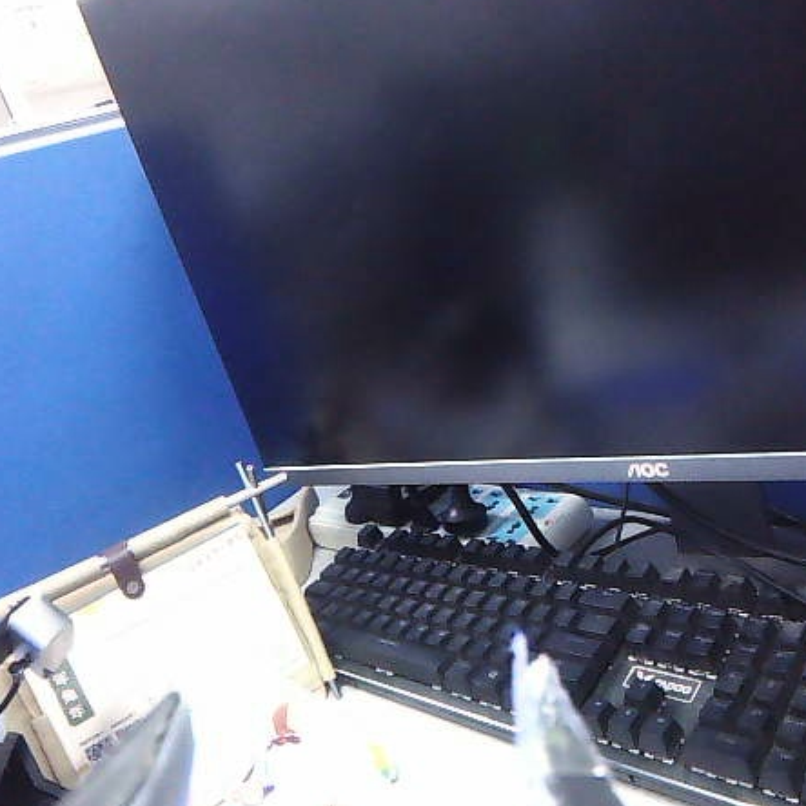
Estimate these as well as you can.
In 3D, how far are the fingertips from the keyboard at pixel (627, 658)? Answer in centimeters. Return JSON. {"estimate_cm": 41.8}
